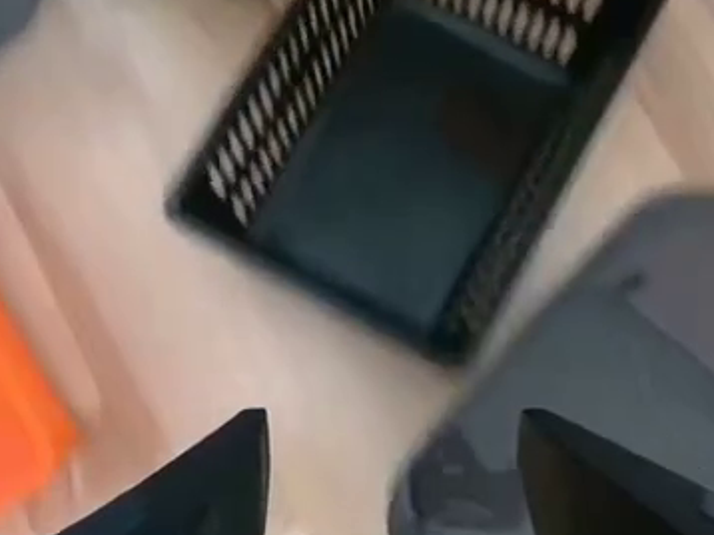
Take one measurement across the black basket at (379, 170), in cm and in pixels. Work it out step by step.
True span ≈ 11.8 cm
Edge pixels: (282, 24), (565, 180)
Span in pixels = √((565 - 282)² + (180 - 24)²) = 323 px
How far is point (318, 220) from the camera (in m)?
0.263
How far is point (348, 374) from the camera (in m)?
0.254
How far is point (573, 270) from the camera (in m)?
0.258
